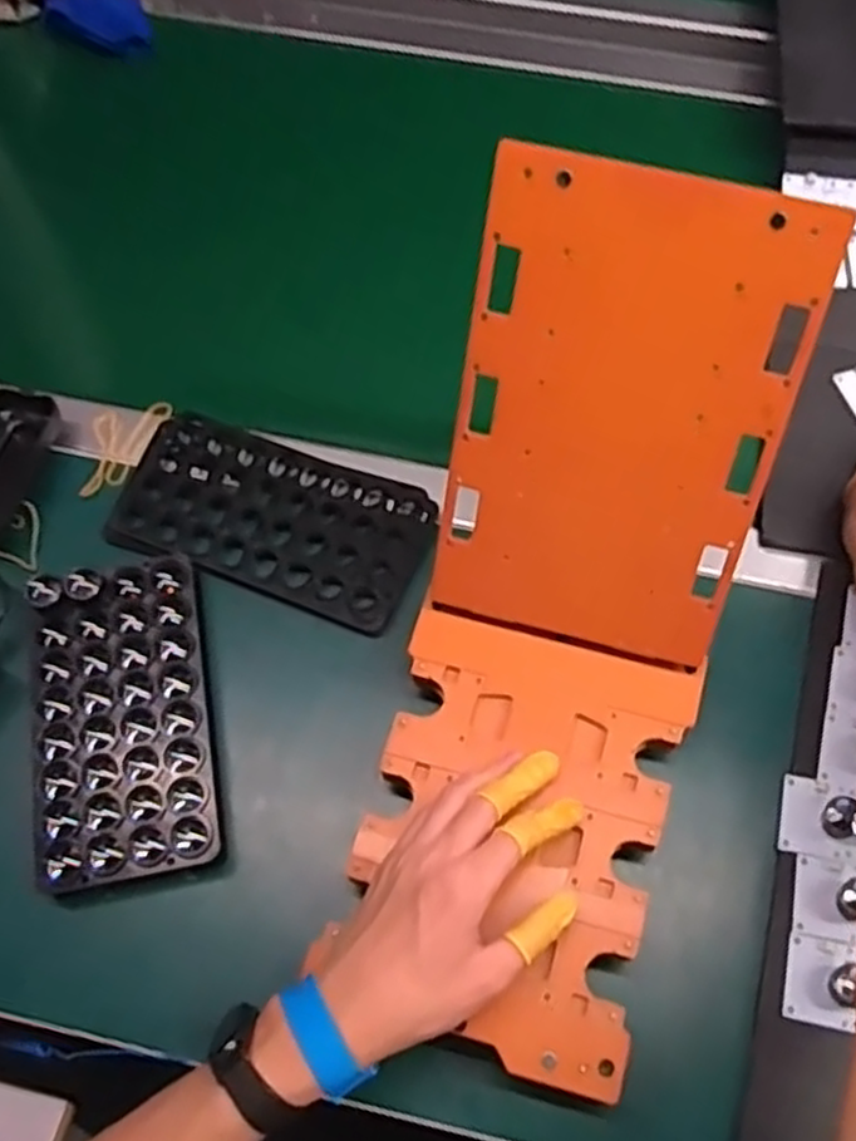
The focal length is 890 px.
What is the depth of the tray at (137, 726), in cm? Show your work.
Edge pixels: (95, 570), (129, 882)
Actual span ≈ 18.9 cm
Apparent span = √((129 - 95)² + (882 - 570)²) = 314 px
Distance from the camera = focal length × actual span / apparent span = 890 × 18.9 / 314 = 53.6 cm
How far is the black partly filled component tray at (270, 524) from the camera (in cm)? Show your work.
Edge pixels: (135, 469), (418, 571)
Actual span ≈ 20.2 cm
Apparent span = √((418 - 135)² + (571 - 469)²) = 301 px
Distance from the camera = focal length × actual span / apparent span = 890 × 20.2 / 301 = 59.7 cm
